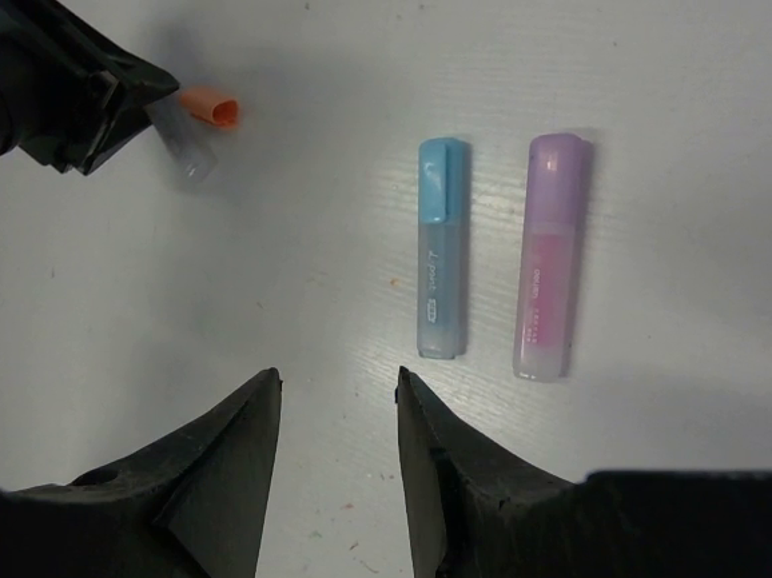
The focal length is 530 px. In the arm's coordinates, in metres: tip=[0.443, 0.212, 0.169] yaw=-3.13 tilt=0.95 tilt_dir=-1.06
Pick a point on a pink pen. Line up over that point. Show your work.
Pink pen: at (560, 156)
Spot straight below the gripper: (509, 334)
Offset right in the picture ≈ 0.027 m
Offset up in the picture ≈ 0.086 m
Picture right, in the arm's axes = (cos(yaw), sin(yaw)) = (cos(-3.13), sin(-3.13)) = (-1.000, -0.012)
Picture up, in the arm's axes = (-sin(yaw), cos(yaw)) = (0.012, -1.000)
Move = offset right × picture right + offset up × picture up = 0.027 × (-1.000, -0.012) + 0.086 × (0.012, -1.000) = (-0.026, -0.086) m
New position = tip + move = (0.443, 0.212) + (-0.026, -0.086) = (0.417, 0.126) m
Length of the move = √((-0.026)² + (-0.086)²) = 0.090 m
Lined up before the move (within 0.02 m)? 0.090 ≥ 0.02, so no
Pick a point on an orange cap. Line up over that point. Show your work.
Orange cap: at (209, 106)
Spot straight below the gripper: (509, 334)
Offset right in the picture ≈ -0.196 m
Offset up in the picture ≈ 0.145 m
Picture right, in the arm's axes = (cos(yaw), sin(yaw)) = (cos(-3.13), sin(-3.13)) = (-1.000, -0.012)
Picture up, in the arm's axes = (-sin(yaw), cos(yaw)) = (0.012, -1.000)
Move = offset right × picture right + offset up × picture up = -0.196 × (-1.000, -0.012) + 0.145 × (0.012, -1.000) = (0.198, -0.143) m
New position = tip + move = (0.443, 0.212) + (0.198, -0.143) = (0.641, 0.069) m
Length of the move = √(0.198² + (-0.143)²) = 0.244 m
Lined up before the move (within 0.02 m)? 0.244 ≥ 0.02, so no
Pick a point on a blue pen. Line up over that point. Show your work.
Blue pen: at (444, 154)
Spot straight below the gripper: (509, 334)
Offset right in the picture ≈ -0.029 m
Offset up in the picture ≈ 0.093 m
Picture right, in the arm's axes = (cos(yaw), sin(yaw)) = (cos(-3.13), sin(-3.13)) = (-1.000, -0.012)
Picture up, in the arm's axes = (-sin(yaw), cos(yaw)) = (0.012, -1.000)
Move = offset right × picture right + offset up × picture up = -0.029 × (-1.000, -0.012) + 0.093 × (0.012, -1.000) = (0.030, -0.093) m
New position = tip + move = (0.443, 0.212) + (0.030, -0.093) = (0.473, 0.119) m
Length of the move = √(0.030² + (-0.093)²) = 0.098 m
Lined up before the move (within 0.02 m)? 0.098 ≥ 0.02, so no
